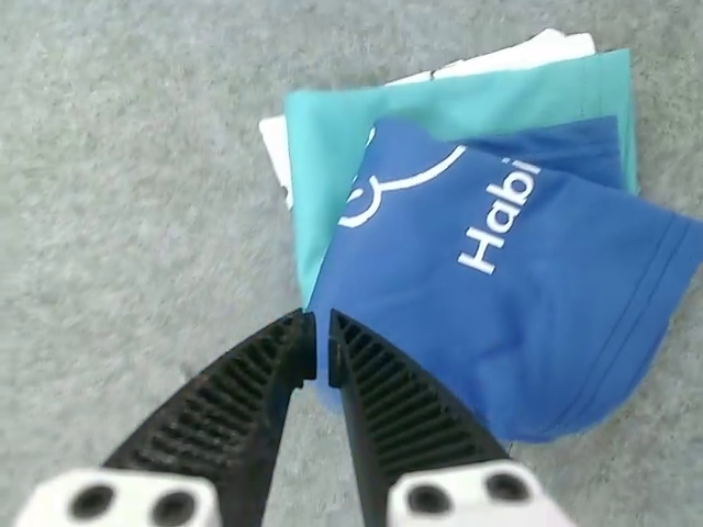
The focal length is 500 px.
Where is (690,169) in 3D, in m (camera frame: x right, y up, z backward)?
(0.187, 0.048, -0.271)

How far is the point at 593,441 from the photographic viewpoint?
28.2 centimetres

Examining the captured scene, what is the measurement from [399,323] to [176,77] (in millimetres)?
183

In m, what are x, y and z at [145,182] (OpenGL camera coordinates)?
(-0.112, 0.042, -0.281)

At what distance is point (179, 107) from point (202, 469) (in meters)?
0.241

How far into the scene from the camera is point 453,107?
0.245m

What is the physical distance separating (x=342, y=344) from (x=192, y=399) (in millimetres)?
39

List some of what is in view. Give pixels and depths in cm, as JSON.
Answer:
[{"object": "blue shirt", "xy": [517, 306], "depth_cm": 23.4}, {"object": "teal shirt", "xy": [439, 121], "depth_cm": 24.6}]

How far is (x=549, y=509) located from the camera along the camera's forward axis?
7.2 centimetres

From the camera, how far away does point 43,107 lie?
28.1 centimetres

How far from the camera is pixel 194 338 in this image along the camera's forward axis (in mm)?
285

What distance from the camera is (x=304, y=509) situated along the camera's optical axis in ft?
0.948

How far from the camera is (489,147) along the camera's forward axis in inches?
9.34

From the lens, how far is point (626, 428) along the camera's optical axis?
0.923 ft

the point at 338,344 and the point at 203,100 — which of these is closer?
the point at 338,344

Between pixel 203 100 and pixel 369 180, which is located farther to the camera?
pixel 203 100

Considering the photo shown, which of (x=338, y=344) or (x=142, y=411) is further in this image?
(x=142, y=411)
